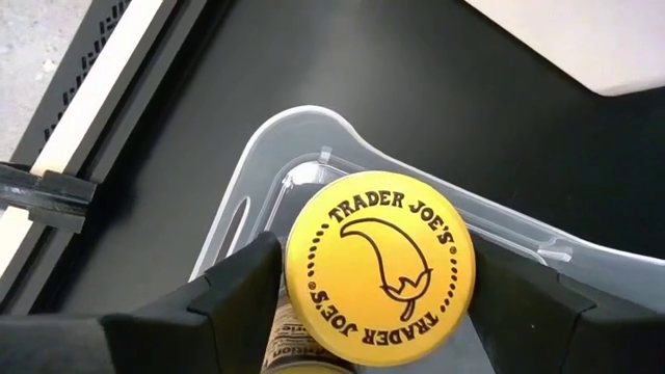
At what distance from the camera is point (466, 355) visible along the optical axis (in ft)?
0.655

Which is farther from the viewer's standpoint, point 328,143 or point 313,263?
point 328,143

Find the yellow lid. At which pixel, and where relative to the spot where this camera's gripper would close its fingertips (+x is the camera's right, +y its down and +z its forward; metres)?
(378, 266), offset (0.001, 0.000, -0.025)

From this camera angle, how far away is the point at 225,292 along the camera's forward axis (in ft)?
0.216

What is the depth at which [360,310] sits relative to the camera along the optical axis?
8.4cm

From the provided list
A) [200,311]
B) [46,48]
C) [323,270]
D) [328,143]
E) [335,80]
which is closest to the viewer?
[200,311]

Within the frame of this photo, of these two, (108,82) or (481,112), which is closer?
(108,82)

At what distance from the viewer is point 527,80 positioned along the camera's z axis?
0.692 feet

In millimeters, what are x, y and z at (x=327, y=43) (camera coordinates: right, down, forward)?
(-5, -88, 201)

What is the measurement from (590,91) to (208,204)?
0.249 m

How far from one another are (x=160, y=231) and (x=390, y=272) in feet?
0.514

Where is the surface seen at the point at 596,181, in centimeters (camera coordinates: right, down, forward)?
(16.8, -0.6, 21.4)

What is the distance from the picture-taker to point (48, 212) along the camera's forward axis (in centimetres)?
15.2

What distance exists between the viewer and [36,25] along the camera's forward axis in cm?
92.0

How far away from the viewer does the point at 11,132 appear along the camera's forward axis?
36.00 inches

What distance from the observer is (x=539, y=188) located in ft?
0.692

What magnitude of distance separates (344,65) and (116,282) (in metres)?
0.182

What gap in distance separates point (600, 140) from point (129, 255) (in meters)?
0.297
